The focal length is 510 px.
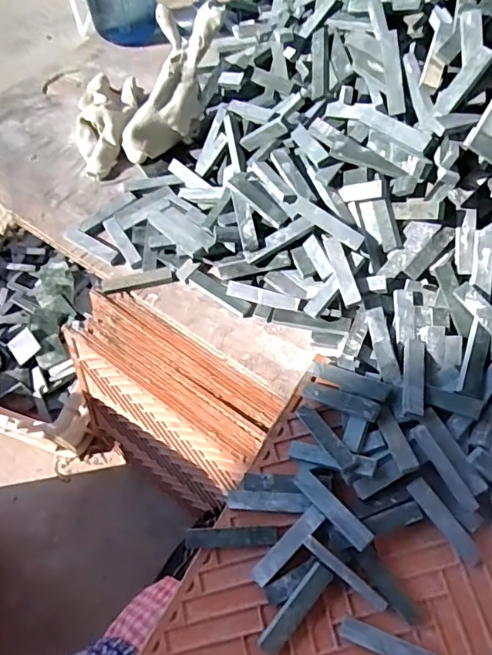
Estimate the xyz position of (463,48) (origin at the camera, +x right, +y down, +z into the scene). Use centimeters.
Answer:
(15.0, -19.2, 35.2)

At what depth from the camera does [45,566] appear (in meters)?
0.758

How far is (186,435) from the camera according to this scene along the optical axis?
619mm

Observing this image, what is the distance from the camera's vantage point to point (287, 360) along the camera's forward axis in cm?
41.5

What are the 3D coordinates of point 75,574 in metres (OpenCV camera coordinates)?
(-0.260, 0.377, 0.778)

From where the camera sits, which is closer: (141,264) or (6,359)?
(141,264)

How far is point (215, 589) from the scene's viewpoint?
35.2cm

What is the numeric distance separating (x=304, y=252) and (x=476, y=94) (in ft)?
0.533

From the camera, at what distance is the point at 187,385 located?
59.7 cm

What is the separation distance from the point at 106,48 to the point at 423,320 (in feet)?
1.617

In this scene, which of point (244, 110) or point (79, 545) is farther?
point (79, 545)

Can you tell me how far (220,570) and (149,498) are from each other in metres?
0.505

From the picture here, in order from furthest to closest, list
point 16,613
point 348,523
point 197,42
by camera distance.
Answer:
point 16,613 → point 197,42 → point 348,523

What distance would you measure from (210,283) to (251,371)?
0.089m

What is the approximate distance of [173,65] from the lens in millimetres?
452

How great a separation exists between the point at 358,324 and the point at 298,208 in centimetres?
10.5

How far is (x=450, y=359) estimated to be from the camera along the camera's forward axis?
376 millimetres

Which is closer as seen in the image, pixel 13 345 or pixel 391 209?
pixel 391 209

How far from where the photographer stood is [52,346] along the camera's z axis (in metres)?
0.837

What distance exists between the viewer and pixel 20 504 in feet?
2.568

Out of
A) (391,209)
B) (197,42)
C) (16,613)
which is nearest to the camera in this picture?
(391,209)

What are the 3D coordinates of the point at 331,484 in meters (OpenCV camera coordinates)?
(0.061, 0.112, 0.363)

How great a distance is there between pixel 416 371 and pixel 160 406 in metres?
0.333
